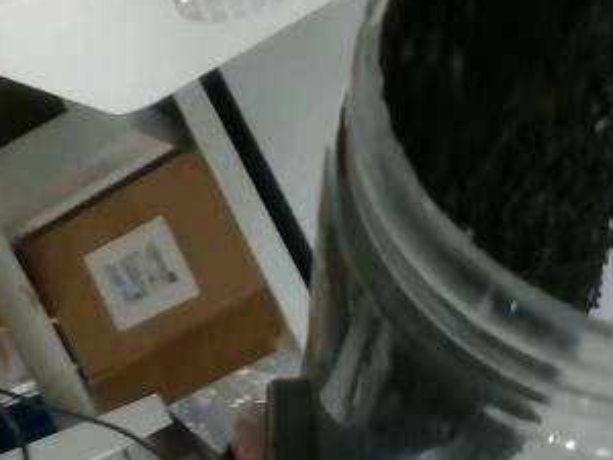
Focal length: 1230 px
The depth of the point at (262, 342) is 1.4 m.
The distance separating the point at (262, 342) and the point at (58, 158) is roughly 0.3 m.
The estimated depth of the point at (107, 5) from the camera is 0.6 m.
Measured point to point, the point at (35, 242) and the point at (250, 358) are 0.3 m apart.
